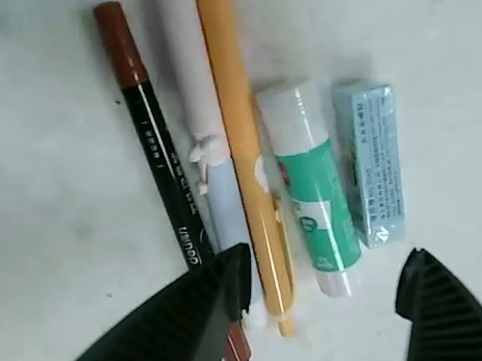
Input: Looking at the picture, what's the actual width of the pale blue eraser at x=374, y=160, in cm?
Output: 1.8 centimeters
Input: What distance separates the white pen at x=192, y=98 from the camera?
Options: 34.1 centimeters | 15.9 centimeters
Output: 15.9 centimeters
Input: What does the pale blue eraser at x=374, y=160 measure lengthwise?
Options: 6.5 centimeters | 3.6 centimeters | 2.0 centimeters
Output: 6.5 centimeters
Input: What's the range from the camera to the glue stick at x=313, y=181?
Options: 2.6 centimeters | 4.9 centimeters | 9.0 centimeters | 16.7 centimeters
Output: 16.7 centimeters
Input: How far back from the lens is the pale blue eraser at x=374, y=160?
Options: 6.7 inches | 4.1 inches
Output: 6.7 inches
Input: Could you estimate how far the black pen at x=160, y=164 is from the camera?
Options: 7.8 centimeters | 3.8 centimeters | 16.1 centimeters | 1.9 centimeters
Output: 16.1 centimeters
